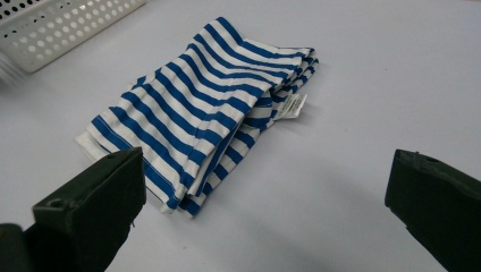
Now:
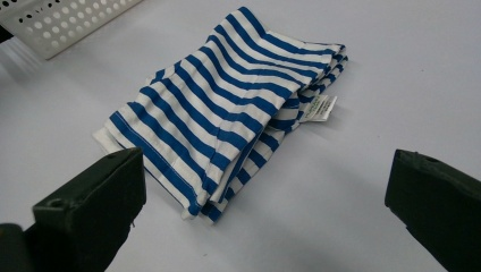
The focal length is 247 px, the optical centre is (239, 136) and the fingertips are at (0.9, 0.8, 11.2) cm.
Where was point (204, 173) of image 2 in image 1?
[182, 169]
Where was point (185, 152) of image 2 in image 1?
[165, 151]
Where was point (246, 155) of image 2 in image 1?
[223, 151]
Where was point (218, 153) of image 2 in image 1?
[195, 150]
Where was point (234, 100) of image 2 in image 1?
[212, 102]
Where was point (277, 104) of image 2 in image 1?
[250, 103]
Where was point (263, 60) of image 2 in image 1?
[240, 65]
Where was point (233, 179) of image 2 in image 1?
[210, 174]
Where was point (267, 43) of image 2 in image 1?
[244, 50]
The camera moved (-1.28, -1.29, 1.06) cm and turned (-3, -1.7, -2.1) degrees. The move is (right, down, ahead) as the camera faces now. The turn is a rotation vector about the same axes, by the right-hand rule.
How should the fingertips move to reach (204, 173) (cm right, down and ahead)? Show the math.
Same point in image 1: (182, 169)
Lens distortion: small
With the camera's turn undone = (182, 169) rotated by (3, 1.7, 2.1) degrees = (189, 154)
Shift in y = 154 − 173 = -19 px
Pixels from centre = 154 − 136 = 18 px
Depth = (focal length × move down − pixels from centre × move ahead) / shift = (247 × (-1.29) − 18 × 1.06) / (-19) = (-318.63 − 19.08) / (-19) = -337.71 / (-19) = 17.8 cm
Right of the camera = (x − centre x) × depth / focal length = (204 − 239) × 17.8 / 247 = -2.5 cm
Down from the camera = (y − centre y) × depth / focal length = (173 − 136) × 17.8 / 247 = 2.7 cm
Offset = (right, down, depth) − fingertips = (-2.5, 2.7, 17.8) − (0.9, 0.8, 11.2) = (-3.4, 1.9, 6.6) cm
Between the fingers? no
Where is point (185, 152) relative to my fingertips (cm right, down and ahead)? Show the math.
Same point in image 1: (165, 151)
Lens distortion: small
With the camera's turn undone = (165, 151) rotated by (3, 1.7, 2.1) degrees = (173, 135)
Shift in y = 135 − 152 = -17 px
Pixels from centre = 135 − 136 = -1 px
Depth = (focal length × move down − pixels from centre × move ahead) / shift = (247 × (-1.29) − (-1) × 1.06) / (-17) = (-318.63 − (-1.06)) / (-17) = -317.57 / (-17) = 18.7 cm
Right of the camera = (x − centre x) × depth / focal length = (185 − 239) × 18.7 / 247 = -4.1 cm
Down from the camera = (y − centre y) × depth / focal length = (152 − 136) × 18.7 / 247 = 1.2 cm
Offset = (right, down, depth) − fingertips = (-4.1, 1.2, 18.7) − (0.9, 0.8, 11.2) = (-5.0, 0.4, 7.5) cm
Between the fingers? no
